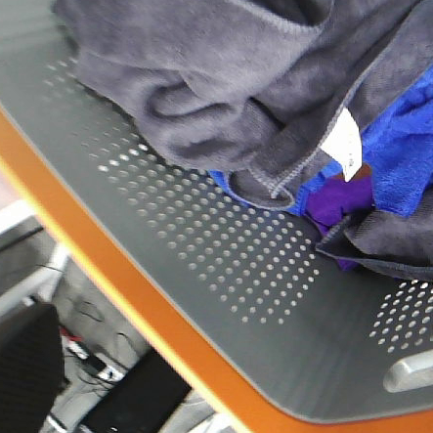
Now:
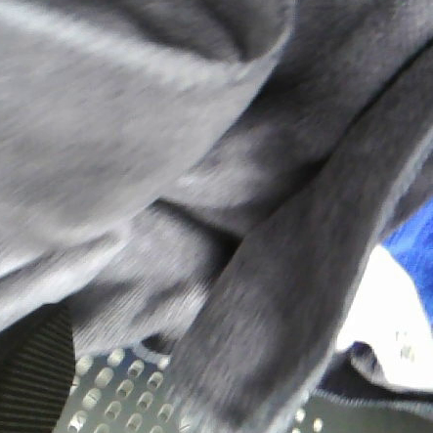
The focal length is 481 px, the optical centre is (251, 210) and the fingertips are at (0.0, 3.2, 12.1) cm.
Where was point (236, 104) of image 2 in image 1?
[303, 43]
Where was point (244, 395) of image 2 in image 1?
[279, 167]
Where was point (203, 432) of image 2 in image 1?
[259, 180]
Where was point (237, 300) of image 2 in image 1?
[286, 136]
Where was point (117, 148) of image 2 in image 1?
[253, 53]
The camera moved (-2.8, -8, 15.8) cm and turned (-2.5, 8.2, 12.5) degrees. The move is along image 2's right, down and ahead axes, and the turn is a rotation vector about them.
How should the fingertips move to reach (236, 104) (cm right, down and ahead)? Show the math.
Match in image 1: (303, 43)
Lens distortion: small
With the camera's turn undone = (303, 43) rotated by (2.5, -8.2, -12.5) degrees = (194, 19)
Disparity in y = 19 - 104 = -85 px
Pixels from centre = 19 - 210 = -191 px
Depth = (focal length · move down - pixels from centre · move ahead) / disparity = (481 · (-8) - (-191) · 15.8) / (-85) = (-3848 - (-3017.8)) / (-85) = -830.2 / (-85) = 9.8 cm
Right of the camera = (x - centre x) · depth / focal length = (236 - 251) · 9.8 / 481 = -0.3 cm
Down from the camera = (y - centre y) · depth / focal length = (104 - 210) · 9.8 / 481 = -2.2 cm
Offset = (right, down, depth) - fingertips = (-0.3, -2.2, 9.8) - (0.0, 3.2, 12.1) = (-0.3, -5.4, -2.3) cm
Between the fingers? no
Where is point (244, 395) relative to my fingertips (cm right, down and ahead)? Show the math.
Match in image 1: (279, 167)
Lens distortion: small
With the camera's turn undone = (279, 167) rotated by (2.5, -8.2, -12.5) degrees = (198, 148)
Disparity in y = 148 - 395 = -247 px
Pixels from centre = 148 - 210 = -62 px
Depth = (focal length · move down - pixels from centre · move ahead) / disparity = (481 · (-8) - (-62) · 15.8) / (-247) = (-3848 - (-979.6)) / (-247) = -2868.4 / (-247) = 11.6 cm
Right of the camera = (x - centre x) · depth / focal length = (244 - 251) · 11.6 / 481 = -0.2 cm
Down from the camera = (y - centre y) · depth / focal length = (395 - 210) · 11.6 / 481 = 4.5 cm
Offset = (right, down, depth) - fingertips = (-0.2, 4.5, 11.6) - (0.0, 3.2, 12.1) = (-0.2, 1.3, -0.5) cm
Between the fingers? maybe
